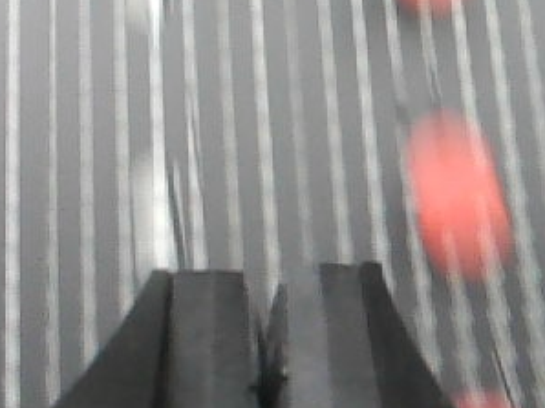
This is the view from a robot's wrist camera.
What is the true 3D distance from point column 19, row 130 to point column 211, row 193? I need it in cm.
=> approx 9.1 cm
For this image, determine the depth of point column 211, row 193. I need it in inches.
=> Roughly 15.7 in from the viewpoint.
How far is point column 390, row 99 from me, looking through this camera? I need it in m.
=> 0.404 m from the camera.
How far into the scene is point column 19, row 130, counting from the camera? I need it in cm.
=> 40.3 cm, roughly.
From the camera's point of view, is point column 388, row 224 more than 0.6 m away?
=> no
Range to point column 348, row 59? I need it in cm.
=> Point column 348, row 59 sits about 40.7 cm away.
